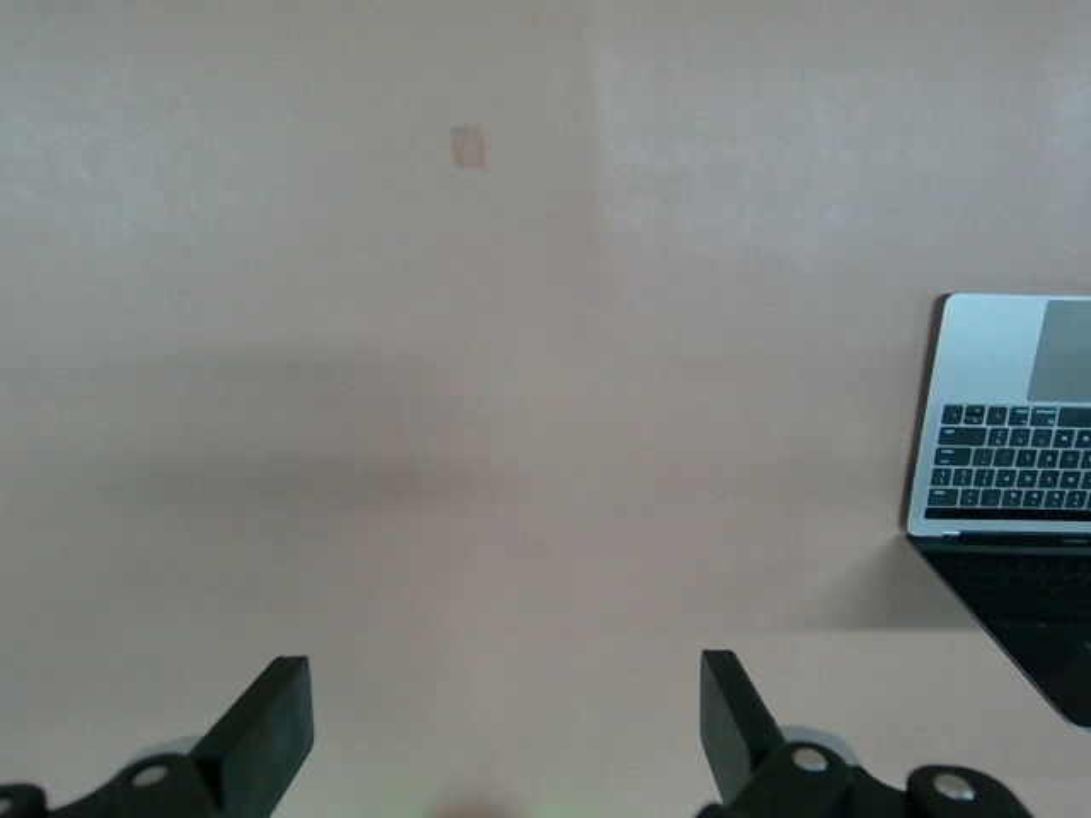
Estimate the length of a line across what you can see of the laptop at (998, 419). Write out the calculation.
True size ≈ 26.9 cm
Edges: (998, 295), (998, 645)
Apparent size = 645 − 295 = 350 px
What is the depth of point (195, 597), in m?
0.58
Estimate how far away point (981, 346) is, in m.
0.53
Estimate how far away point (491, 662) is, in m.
0.60
